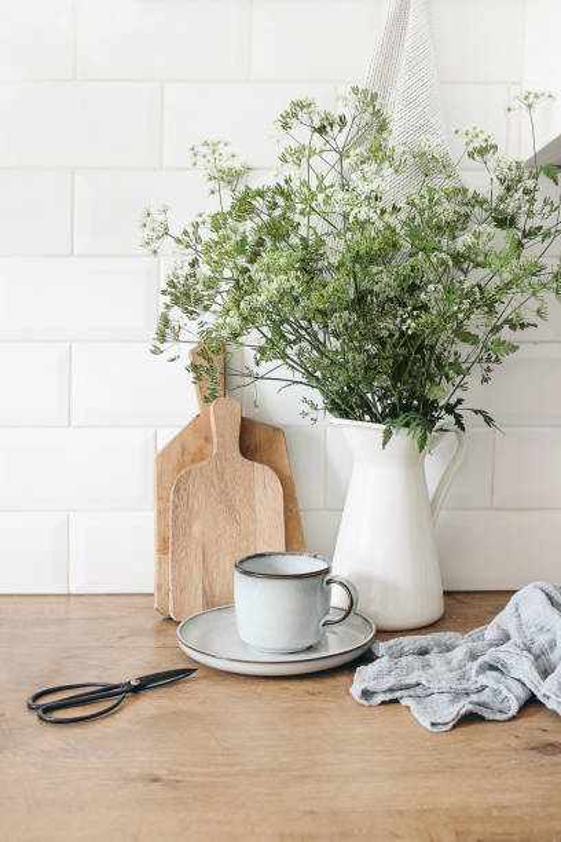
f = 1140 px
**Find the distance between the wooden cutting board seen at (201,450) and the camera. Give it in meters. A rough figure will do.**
Roughly 1.16 meters from the viewpoint.

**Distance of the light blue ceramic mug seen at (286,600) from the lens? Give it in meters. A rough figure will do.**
0.95 meters.

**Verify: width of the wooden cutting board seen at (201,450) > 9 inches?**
no

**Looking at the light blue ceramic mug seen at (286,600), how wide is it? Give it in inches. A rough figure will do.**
Close to 3 inches.

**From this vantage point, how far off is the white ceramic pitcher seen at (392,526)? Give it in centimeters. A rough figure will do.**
Roughly 106 centimeters.

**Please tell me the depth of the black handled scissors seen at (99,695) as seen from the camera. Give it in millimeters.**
904 millimeters or so.

